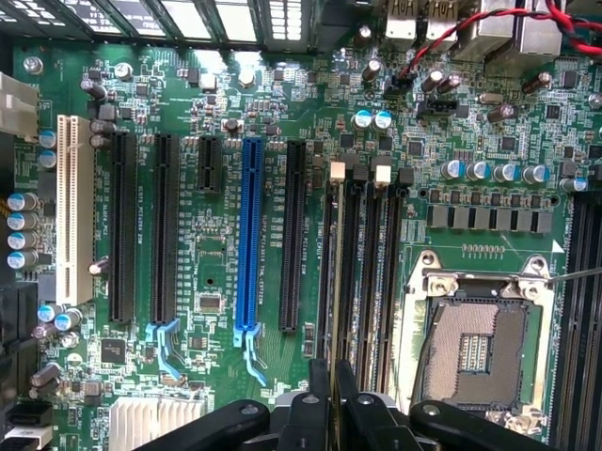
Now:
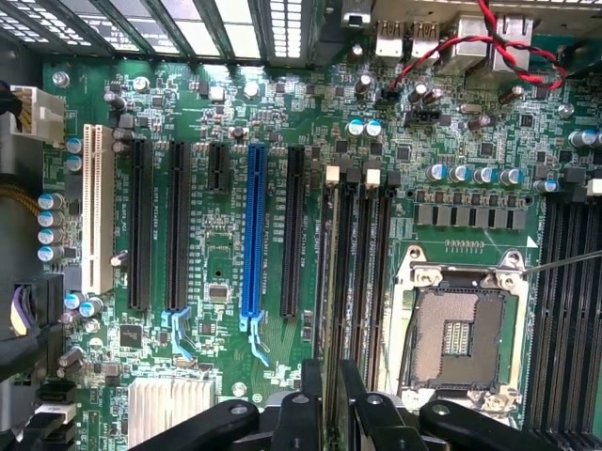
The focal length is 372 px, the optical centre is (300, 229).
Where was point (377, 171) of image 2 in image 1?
[387, 168]
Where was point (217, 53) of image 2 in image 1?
[208, 35]
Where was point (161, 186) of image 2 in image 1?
[146, 185]
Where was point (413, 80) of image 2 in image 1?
[426, 67]
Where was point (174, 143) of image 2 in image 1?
[160, 136]
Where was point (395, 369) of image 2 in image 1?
[406, 387]
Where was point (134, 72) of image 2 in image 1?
[116, 58]
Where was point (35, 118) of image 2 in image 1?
[0, 107]
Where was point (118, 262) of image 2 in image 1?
[98, 270]
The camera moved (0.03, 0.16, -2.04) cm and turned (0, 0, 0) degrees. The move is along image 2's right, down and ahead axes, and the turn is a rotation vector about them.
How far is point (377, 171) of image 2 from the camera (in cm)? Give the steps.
Same point in image 1: (387, 168)
Lens distortion: small
With the camera's turn undone = (387, 168) rotated by (0, 0, 0) degrees = (387, 168)
Shift in x = 387 − 377 = 10 px
Pixels from centre = 387 − 300 = 87 px
Depth = (focal length × move right − pixels from centre × move ahead) ÷ shift = (372 × 0.03 − 87 × (-2.04)) ÷ 10 = (11.16 − (-177.48)) ÷ 10 = 188.64 ÷ 10 = 18.9 cm
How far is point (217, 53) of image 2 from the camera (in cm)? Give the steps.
Same point in image 1: (208, 35)
Lens distortion: small
With the camera's turn undone = (208, 35) rotated by (0, 0, 0) degrees = (208, 35)
Shift in y = 35 − 53 = -18 px
Pixels from centre = 35 − 229 = -194 px
Depth = (focal length × move down − pixels from centre × move ahead) ÷ shift = (372 × 0.16 − (-194) × (-2.04)) ÷ (-18) = (59.52 − 395.76) ÷ (-18) = -336.24 ÷ (-18) = 18.7 cm
